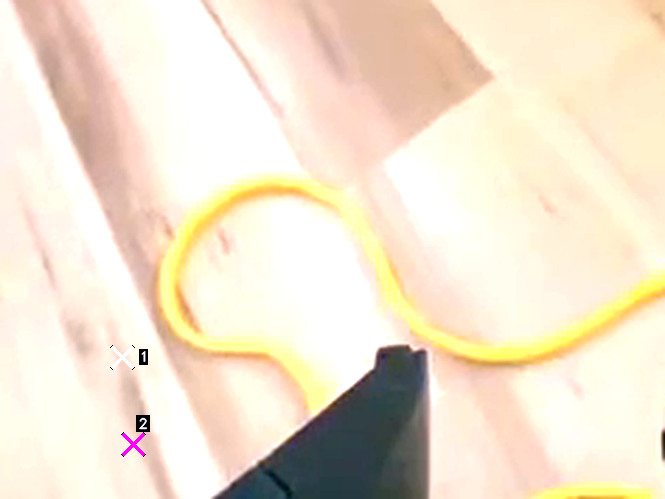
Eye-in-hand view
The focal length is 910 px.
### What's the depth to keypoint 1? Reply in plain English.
0.198 m, roughly.

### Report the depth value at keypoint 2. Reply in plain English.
Close to 0.188 m.

